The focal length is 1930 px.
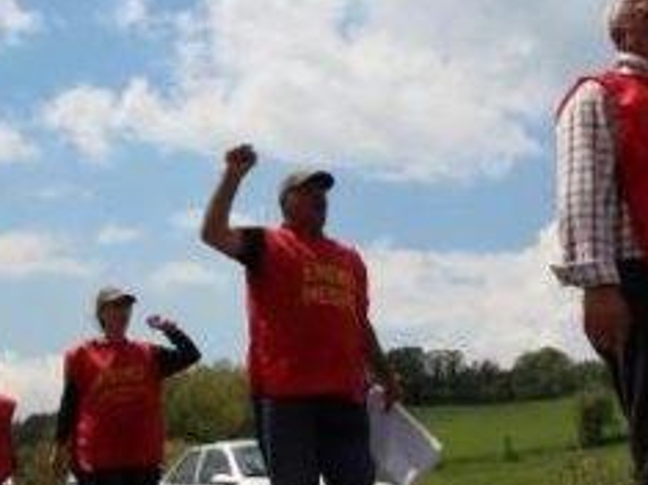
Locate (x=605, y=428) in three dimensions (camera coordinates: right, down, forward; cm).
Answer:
(1019, 673, 7024)

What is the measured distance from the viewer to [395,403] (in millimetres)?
8746

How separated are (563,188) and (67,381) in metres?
6.24

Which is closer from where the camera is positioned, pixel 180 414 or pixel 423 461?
pixel 423 461

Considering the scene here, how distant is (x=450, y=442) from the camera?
7880 cm

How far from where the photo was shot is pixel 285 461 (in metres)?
8.03

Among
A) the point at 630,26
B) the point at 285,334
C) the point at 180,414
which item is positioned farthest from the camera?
the point at 180,414

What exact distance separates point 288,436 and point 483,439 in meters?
70.4

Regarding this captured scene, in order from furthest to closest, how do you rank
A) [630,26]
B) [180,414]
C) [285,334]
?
[180,414] → [285,334] → [630,26]

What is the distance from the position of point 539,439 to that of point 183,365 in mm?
63911

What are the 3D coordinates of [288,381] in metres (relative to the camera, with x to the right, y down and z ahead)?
(-0.15, 0.58, 8.08)

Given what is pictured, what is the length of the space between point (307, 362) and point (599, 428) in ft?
208

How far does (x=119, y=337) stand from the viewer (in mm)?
11422

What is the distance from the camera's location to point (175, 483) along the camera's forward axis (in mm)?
24936

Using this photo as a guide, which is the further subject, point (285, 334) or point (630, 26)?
point (285, 334)

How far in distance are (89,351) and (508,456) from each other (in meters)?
59.7

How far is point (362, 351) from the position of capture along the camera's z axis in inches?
332

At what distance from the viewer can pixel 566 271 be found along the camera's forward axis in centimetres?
550

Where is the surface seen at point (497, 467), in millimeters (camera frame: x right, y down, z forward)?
(5892, 7604, 65862)

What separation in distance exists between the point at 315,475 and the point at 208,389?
238 ft

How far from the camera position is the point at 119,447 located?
11218 mm

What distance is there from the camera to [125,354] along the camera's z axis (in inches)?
446
